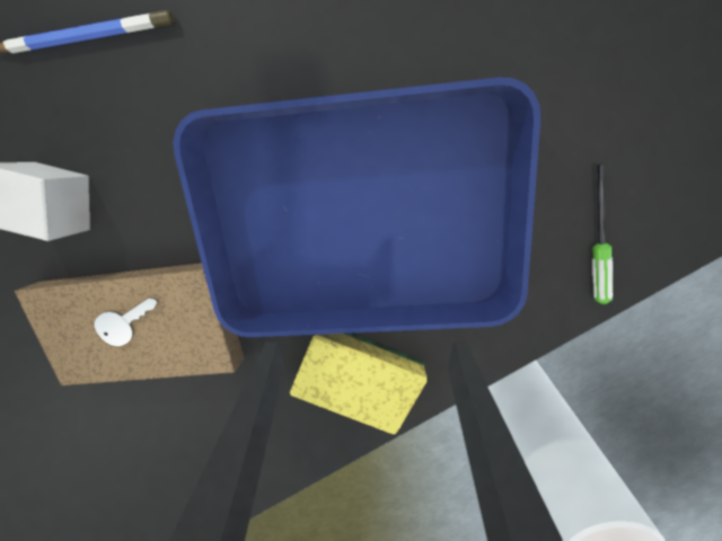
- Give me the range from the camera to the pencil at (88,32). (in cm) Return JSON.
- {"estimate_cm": 21}
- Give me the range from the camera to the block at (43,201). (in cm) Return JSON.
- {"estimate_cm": 22}
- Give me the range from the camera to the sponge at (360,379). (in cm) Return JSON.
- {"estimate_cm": 25}
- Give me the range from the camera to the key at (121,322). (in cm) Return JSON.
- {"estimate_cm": 25}
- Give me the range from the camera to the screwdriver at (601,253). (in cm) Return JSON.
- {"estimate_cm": 23}
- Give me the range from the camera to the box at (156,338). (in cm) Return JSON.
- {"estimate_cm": 26}
